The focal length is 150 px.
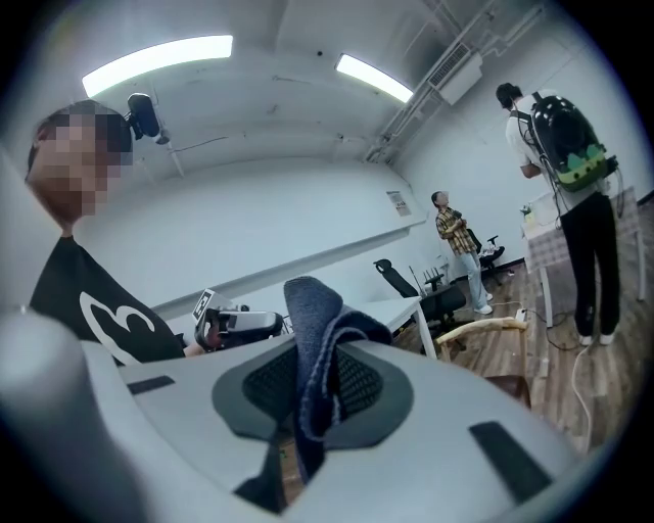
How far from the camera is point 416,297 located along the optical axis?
100.3 cm

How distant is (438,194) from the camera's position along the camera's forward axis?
1686 millimetres

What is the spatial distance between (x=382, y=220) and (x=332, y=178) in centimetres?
102.5

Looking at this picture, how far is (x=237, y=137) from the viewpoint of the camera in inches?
55.66

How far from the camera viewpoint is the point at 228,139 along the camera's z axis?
1377mm

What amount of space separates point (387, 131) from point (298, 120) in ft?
5.352

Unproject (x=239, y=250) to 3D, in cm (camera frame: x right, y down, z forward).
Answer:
(-82.3, -12.1, 147.2)

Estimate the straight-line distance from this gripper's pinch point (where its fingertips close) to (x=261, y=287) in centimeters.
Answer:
159.6

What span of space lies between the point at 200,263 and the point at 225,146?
4.651ft

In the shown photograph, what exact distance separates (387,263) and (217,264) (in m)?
1.886

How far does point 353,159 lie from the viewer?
2554mm

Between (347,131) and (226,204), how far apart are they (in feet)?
7.221

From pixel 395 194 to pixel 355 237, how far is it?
1561 mm

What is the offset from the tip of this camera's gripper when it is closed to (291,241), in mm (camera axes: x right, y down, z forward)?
(-315, -287, 1594)

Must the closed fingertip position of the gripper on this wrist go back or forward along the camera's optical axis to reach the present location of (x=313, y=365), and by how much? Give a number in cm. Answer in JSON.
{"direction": "back", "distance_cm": 2.5}

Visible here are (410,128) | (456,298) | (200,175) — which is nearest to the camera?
(456,298)

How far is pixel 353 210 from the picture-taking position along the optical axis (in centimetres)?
215.8

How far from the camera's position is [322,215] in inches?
76.62

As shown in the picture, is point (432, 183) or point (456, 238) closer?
point (456, 238)

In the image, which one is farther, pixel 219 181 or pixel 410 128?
pixel 410 128

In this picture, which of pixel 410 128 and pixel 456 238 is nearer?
pixel 456 238

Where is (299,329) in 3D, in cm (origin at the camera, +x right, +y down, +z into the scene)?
(-1.2, 3.9, 8.6)

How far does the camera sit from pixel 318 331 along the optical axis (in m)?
0.084

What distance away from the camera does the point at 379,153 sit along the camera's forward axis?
2600mm

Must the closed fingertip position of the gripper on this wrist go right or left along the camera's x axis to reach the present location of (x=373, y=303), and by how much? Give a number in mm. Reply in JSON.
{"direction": "right", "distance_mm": 525}

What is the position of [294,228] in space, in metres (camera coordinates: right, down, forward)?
(-0.299, -0.398, 1.757)

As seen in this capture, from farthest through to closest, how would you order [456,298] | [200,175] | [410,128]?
[410,128], [200,175], [456,298]
